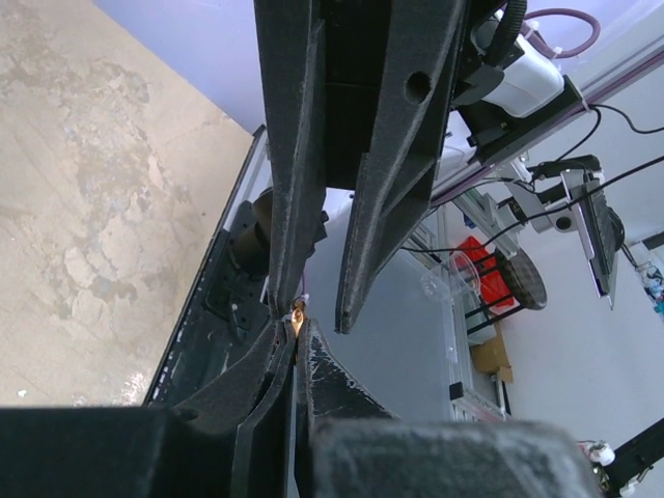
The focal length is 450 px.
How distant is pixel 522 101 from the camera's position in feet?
1.405

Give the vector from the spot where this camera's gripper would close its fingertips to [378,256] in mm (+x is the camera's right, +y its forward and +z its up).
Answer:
(29, 19, 23)

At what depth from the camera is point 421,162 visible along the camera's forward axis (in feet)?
0.572

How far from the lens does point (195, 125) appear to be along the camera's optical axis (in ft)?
2.215

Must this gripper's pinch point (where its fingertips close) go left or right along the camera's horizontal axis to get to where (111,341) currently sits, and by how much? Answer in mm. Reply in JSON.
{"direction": "left", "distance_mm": 204}

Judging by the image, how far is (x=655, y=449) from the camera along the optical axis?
0.762 meters

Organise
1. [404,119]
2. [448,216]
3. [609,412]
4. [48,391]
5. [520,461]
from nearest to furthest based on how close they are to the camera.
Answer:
[520,461] → [404,119] → [48,391] → [448,216] → [609,412]

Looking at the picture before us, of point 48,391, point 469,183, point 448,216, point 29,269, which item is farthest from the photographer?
point 448,216

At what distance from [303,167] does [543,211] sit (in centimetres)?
75.6

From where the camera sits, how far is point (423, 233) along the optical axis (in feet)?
3.516

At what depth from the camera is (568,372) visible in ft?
8.167

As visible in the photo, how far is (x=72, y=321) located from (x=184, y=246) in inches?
6.62

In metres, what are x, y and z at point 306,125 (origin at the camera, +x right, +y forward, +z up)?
(-0.009, 0.147, 0.041)

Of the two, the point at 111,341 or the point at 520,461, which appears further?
the point at 111,341

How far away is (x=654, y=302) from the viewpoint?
2.587 meters

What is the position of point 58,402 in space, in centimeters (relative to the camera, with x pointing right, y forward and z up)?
(-23.4, 36.9, -13.0)

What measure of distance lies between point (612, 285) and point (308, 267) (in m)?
0.424

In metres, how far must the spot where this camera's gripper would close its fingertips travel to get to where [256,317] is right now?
0.432

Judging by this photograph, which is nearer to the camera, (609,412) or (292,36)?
(292,36)

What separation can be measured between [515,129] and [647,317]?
94.96 inches

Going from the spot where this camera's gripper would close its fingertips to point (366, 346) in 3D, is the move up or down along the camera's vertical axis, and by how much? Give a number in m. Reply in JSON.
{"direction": "down", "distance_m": 0.129}

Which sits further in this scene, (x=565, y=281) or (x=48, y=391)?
(x=565, y=281)

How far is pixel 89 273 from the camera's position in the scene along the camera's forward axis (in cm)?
44.4

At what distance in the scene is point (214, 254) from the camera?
22.42 inches

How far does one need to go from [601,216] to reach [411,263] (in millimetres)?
391

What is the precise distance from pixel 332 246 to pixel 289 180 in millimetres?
618

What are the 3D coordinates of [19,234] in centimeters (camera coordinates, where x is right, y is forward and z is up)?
(-29.7, 41.1, 1.3)
